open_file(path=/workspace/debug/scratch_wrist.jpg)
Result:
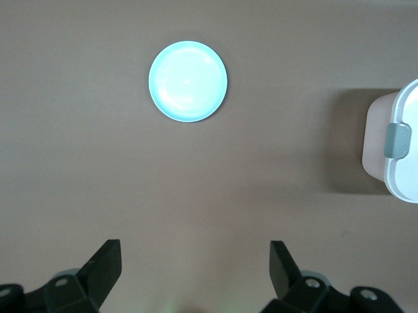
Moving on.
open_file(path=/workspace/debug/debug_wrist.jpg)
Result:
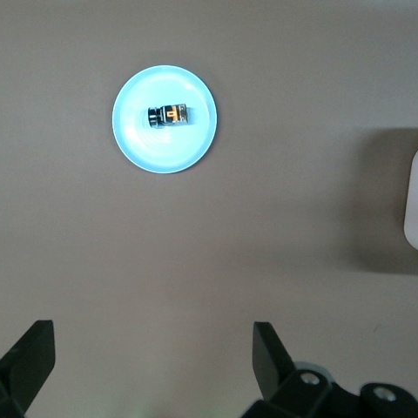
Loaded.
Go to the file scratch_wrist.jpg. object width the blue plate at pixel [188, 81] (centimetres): 18.7
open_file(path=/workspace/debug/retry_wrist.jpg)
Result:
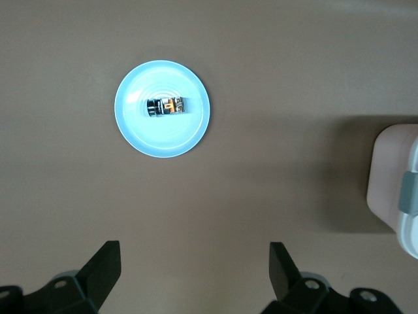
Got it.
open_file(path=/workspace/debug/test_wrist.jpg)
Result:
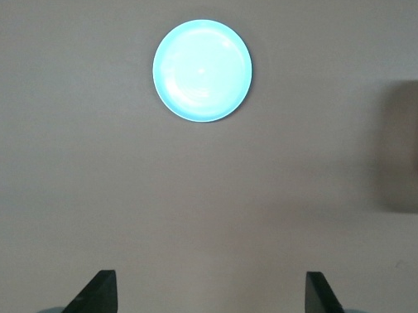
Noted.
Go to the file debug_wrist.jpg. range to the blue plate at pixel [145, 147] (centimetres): 61.6
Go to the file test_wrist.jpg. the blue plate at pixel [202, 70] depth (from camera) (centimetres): 60.9
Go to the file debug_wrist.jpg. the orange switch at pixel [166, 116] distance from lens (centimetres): 57.4
